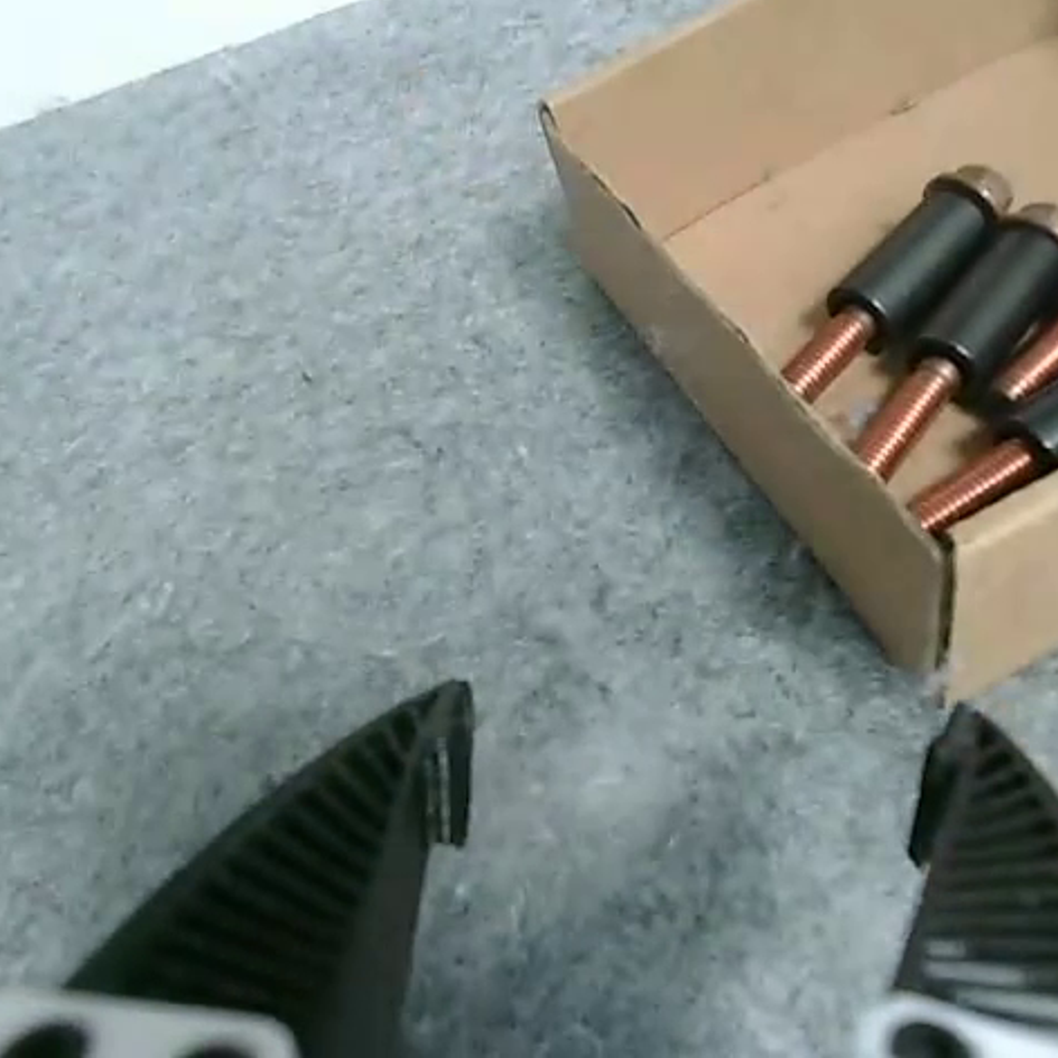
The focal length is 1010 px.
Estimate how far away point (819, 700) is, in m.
0.18
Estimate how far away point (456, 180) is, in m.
0.31
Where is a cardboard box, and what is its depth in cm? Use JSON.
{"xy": [734, 162], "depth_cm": 25.3}
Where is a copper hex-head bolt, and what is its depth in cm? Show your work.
Pixel: (922, 256)
Edge pixels: (867, 255), (927, 309)
Apparent size = √((927 − 867)² + (309 − 255)²) = 81 px
True size ≈ 1.7 cm
Distance = focal length × true size ÷ apparent size = 1010 × 1.7 ÷ 81 = 21.2 cm
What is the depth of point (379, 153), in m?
0.33
